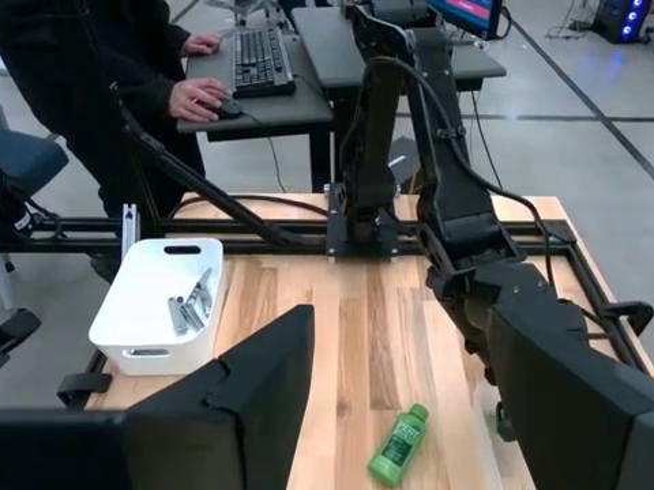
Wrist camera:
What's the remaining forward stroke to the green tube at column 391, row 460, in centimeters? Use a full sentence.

Projected onto the approach axis, the distance from the fingertips to the green tube at column 391, row 460 comes to 28.4 centimeters.

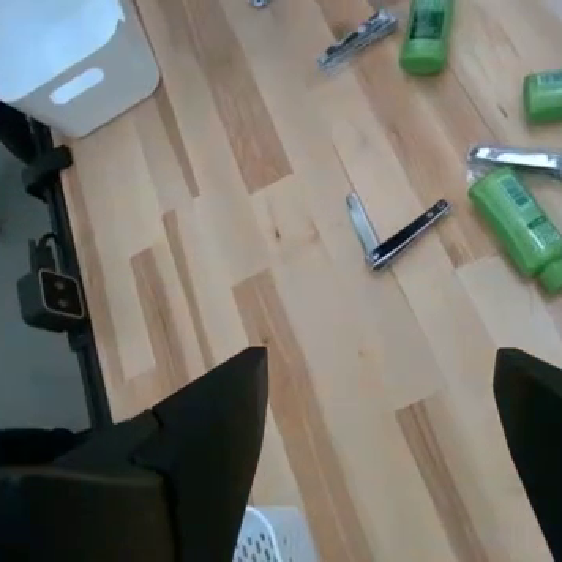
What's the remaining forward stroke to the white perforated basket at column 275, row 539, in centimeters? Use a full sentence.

Projected onto the approach axis, the distance from the fingertips to the white perforated basket at column 275, row 539 comes to 16.4 centimeters.

